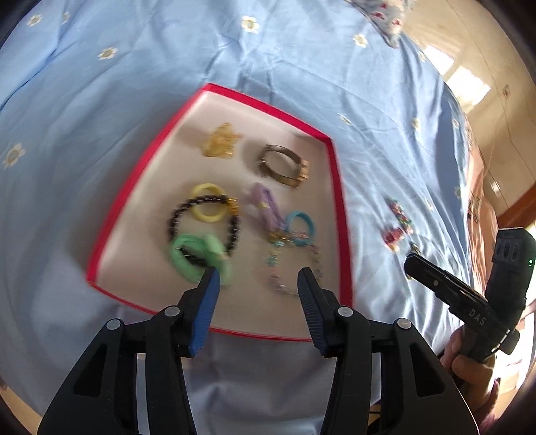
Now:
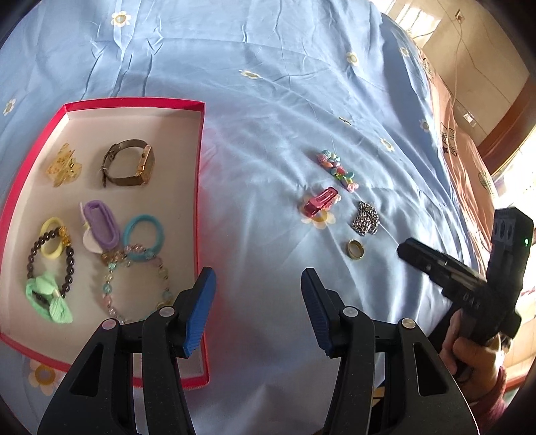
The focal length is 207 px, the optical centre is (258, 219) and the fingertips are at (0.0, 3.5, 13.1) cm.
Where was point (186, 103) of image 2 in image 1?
[317, 133]
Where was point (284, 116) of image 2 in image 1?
[373, 166]
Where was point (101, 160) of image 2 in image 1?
[253, 151]
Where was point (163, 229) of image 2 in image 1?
[314, 227]
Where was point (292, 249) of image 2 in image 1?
[382, 263]
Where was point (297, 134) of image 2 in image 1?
[380, 182]
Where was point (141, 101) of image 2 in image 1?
[282, 115]
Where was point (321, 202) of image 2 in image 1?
[393, 236]
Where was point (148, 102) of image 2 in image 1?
[287, 118]
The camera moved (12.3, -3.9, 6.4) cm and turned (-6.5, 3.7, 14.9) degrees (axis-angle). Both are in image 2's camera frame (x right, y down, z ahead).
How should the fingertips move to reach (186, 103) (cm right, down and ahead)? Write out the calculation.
Same point in image 1: (317, 133)
Lens distortion: too large to triangulate
Estimated depth ≈ 21.7 cm
Right of the camera ≈ -9.0 cm
Down from the camera ≈ -14.6 cm
From the fingertips = (right, down, depth) - fingertips = (-9.0, -14.6, 21.7) - (0.0, 3.5, 13.1) = (-9.0, -18.1, 8.6) cm
Would closing now pinch that exact spot? no
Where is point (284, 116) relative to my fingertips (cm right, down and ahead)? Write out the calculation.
Same point in image 1: (373, 166)
Lens distortion: too large to triangulate
Estimated depth ≈ 28.3 cm
Right of the camera ≈ 3.9 cm
Down from the camera ≈ -15.6 cm
From the fingertips = (right, down, depth) - fingertips = (3.9, -15.6, 28.3) - (0.0, 3.5, 13.1) = (3.9, -19.1, 15.2) cm
Would closing now pinch that exact spot? no
